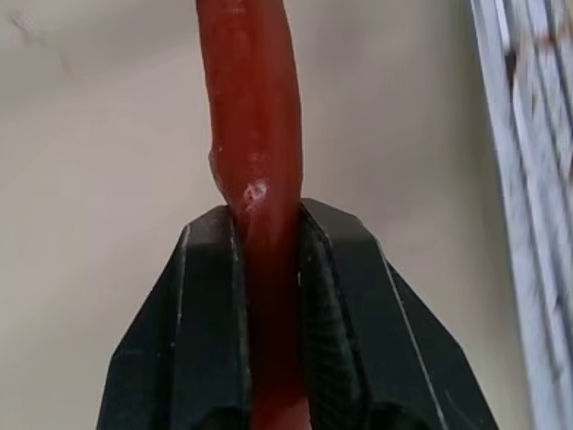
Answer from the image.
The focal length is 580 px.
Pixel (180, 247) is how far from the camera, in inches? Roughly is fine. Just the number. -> 3
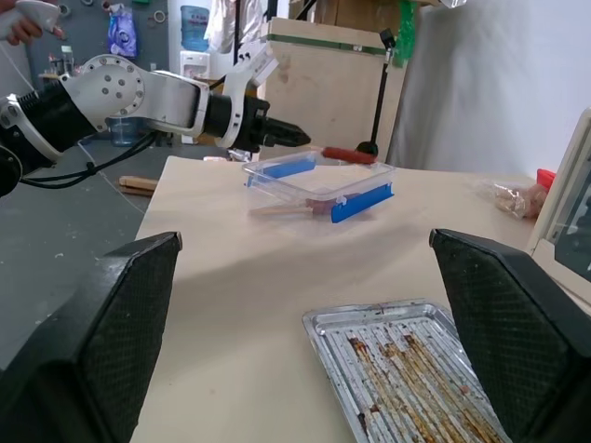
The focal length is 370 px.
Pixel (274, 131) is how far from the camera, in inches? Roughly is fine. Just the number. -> 17
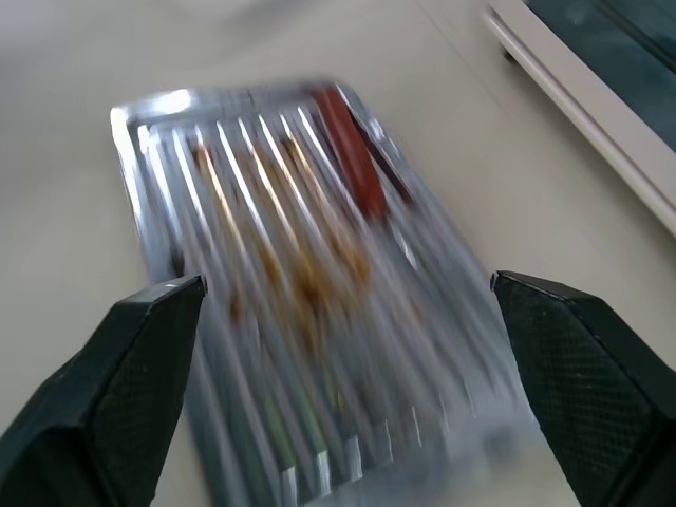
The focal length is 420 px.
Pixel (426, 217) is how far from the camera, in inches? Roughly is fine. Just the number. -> 9
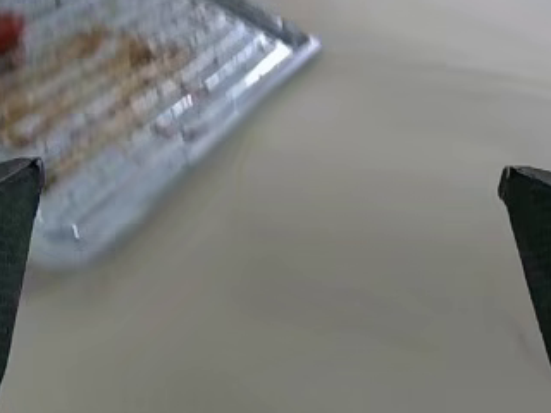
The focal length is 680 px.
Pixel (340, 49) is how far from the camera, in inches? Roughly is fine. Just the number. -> 15
